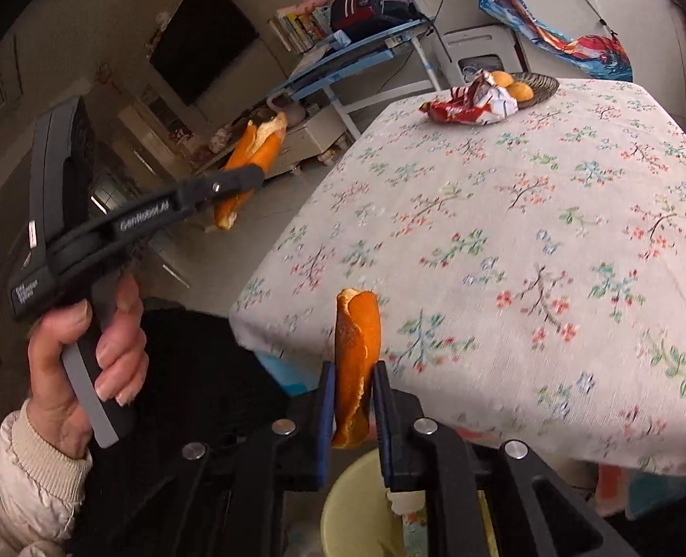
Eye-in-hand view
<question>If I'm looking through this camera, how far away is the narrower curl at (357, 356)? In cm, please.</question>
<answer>11.5 centimeters.</answer>
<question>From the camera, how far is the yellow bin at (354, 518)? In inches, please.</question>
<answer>11.5 inches.</answer>
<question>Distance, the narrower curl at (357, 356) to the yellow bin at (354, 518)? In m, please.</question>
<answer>0.337 meters.</answer>
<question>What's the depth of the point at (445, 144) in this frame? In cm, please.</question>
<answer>30.9 centimeters.</answer>
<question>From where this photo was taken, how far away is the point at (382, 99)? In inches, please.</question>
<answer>51.5 inches.</answer>
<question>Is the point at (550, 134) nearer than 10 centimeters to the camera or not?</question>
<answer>No.</answer>
